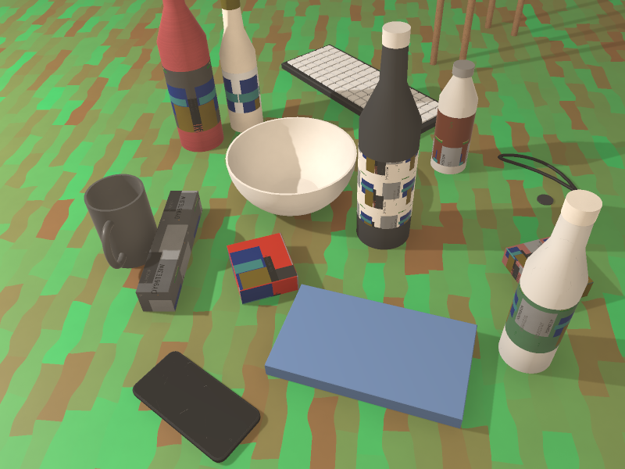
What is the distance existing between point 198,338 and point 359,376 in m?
0.206

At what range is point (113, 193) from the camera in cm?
77.0

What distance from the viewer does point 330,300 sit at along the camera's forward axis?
69.3 centimetres

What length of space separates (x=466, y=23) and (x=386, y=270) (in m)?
0.570

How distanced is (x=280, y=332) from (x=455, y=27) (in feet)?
3.041

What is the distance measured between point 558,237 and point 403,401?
23.0 centimetres

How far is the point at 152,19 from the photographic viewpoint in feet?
4.506

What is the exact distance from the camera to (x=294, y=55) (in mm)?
1209

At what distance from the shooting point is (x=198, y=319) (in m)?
0.705

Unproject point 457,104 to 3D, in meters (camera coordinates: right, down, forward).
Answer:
(0.210, -0.188, 0.811)

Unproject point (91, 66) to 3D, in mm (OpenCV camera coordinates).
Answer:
(-477, -364, 1210)

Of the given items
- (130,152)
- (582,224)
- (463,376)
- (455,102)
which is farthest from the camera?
(130,152)

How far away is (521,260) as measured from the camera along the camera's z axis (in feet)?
2.355

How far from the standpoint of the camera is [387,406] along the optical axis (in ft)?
1.982

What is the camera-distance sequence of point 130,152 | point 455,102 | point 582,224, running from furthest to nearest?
point 130,152, point 455,102, point 582,224

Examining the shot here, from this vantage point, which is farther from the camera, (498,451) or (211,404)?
(211,404)

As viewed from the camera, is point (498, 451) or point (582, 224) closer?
point (582, 224)

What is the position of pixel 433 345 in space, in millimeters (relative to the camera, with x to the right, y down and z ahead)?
(138, 127, 640)

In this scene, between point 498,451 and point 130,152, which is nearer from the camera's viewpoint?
point 498,451

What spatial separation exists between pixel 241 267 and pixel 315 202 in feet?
0.449

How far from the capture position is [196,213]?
0.819 meters

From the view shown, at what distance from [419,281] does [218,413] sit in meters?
0.306

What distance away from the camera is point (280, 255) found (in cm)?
74.1
